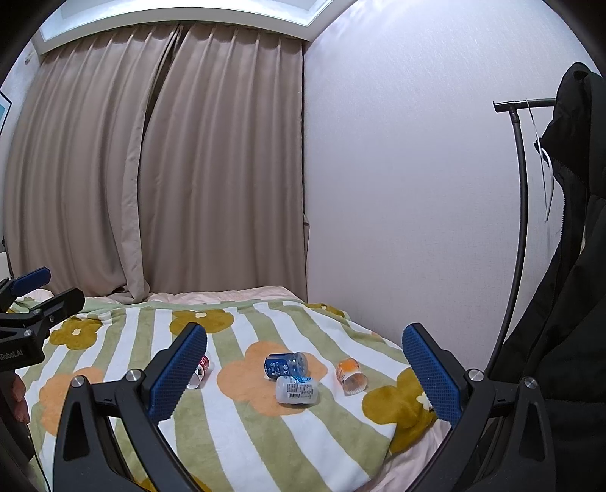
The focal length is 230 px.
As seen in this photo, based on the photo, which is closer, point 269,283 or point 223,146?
point 223,146

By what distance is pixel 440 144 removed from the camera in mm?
520

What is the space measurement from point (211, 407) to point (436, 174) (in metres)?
0.781

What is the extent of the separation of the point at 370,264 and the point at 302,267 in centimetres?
53.2

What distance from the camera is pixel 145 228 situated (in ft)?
3.188

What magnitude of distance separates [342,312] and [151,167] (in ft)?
3.719

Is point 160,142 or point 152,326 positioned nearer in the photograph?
point 152,326

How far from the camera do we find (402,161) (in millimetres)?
652

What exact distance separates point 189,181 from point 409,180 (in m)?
1.014

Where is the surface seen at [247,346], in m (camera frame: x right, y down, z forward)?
(-0.159, 0.254, 0.594)

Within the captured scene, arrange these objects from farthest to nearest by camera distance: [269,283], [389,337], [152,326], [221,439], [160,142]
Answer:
[269,283]
[160,142]
[389,337]
[152,326]
[221,439]

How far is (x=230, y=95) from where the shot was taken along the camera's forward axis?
960 mm

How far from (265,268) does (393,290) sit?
29.55 inches

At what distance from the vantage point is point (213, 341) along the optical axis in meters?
0.599

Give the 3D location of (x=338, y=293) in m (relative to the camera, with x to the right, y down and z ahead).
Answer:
(0.151, 0.181, 1.064)

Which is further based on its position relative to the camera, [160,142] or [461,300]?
[160,142]

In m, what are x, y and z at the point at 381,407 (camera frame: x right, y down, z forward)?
(0.150, 0.303, 0.372)

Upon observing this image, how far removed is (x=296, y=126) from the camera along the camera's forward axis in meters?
1.093

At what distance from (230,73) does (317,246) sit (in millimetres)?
1036

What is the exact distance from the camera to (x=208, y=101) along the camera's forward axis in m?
0.941

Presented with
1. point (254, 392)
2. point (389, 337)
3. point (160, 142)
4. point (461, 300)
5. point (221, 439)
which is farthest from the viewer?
point (160, 142)

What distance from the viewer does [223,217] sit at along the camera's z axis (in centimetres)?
115.5

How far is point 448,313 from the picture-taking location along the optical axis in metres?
0.571
